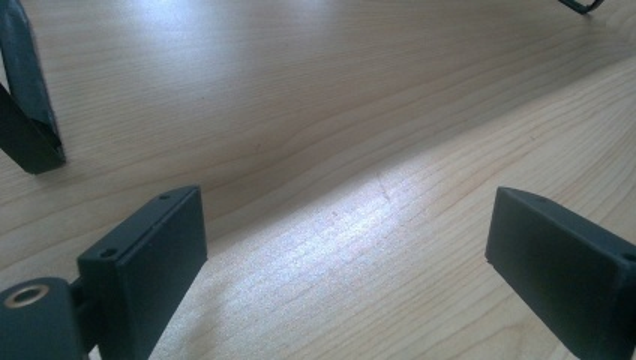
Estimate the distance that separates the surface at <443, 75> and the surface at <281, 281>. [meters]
Approx. 0.179 m
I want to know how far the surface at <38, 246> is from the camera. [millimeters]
Approx. 111 mm
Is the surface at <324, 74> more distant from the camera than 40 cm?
No
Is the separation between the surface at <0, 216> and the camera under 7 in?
Yes
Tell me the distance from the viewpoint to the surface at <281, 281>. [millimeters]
Approx. 120 mm
